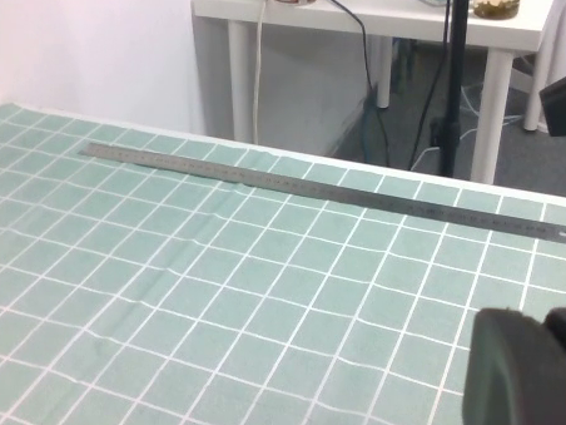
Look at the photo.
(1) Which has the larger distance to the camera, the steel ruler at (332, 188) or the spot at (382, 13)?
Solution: the spot at (382, 13)
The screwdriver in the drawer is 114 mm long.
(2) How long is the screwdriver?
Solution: 114 mm
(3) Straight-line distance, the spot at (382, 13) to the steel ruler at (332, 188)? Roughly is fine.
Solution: approximately 61 cm
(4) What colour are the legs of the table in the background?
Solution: white
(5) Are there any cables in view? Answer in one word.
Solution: Yes
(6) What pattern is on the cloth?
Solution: a grid of white lines
